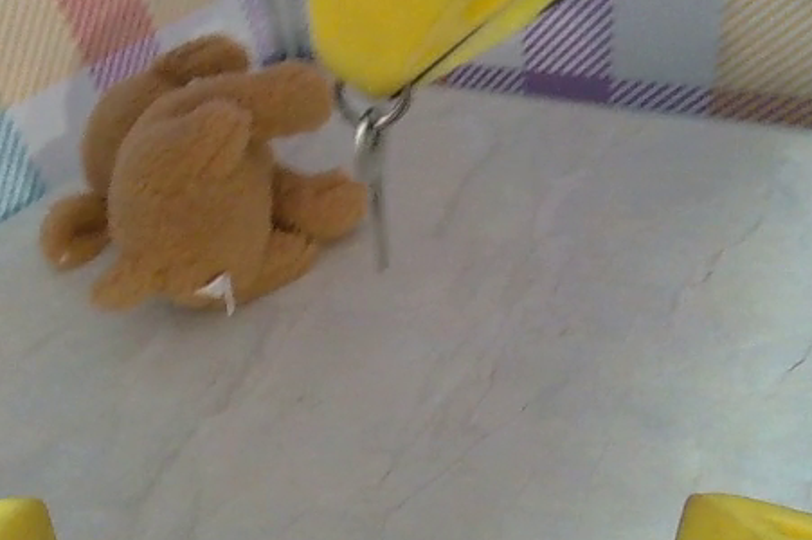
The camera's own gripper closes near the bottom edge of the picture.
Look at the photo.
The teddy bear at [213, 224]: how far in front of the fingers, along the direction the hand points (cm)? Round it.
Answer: 31
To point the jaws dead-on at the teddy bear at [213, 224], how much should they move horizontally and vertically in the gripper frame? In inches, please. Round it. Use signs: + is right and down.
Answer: -3, 3
